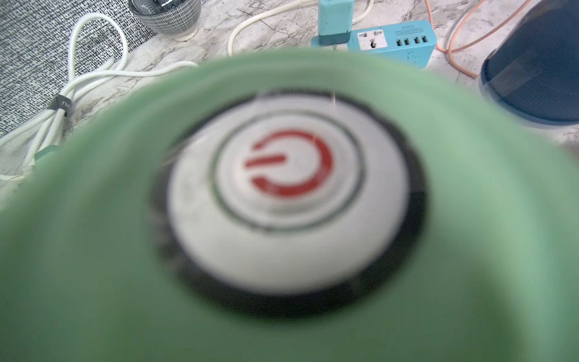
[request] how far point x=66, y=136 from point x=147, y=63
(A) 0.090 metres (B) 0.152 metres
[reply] (B) 0.152 metres
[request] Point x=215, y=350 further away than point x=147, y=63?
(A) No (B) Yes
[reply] (A) No
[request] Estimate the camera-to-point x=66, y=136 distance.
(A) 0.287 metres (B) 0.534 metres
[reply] (A) 0.287 metres
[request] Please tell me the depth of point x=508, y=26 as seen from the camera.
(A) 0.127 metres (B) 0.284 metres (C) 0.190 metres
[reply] (B) 0.284 metres
